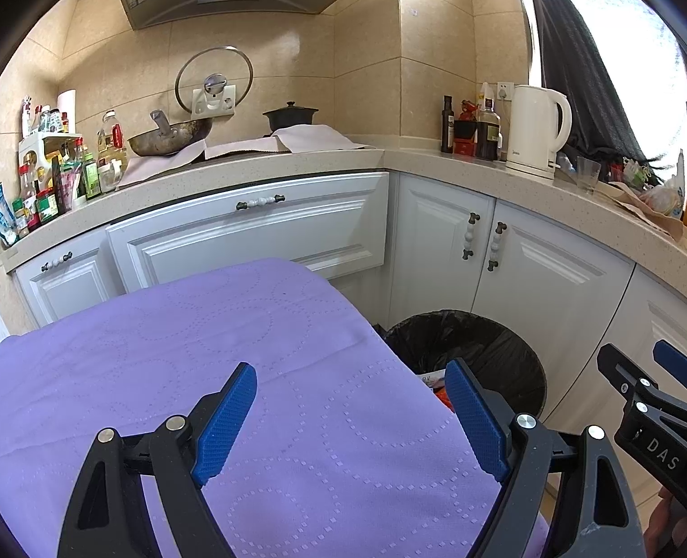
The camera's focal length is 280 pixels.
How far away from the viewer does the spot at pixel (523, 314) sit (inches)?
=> About 20.6 in.
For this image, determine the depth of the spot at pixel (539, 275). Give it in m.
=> About 0.471 m.
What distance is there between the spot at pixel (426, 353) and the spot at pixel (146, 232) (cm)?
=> About 65.3 cm.
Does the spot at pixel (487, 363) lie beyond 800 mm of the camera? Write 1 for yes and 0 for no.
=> 0
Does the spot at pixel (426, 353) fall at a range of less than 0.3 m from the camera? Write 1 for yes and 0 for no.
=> 0
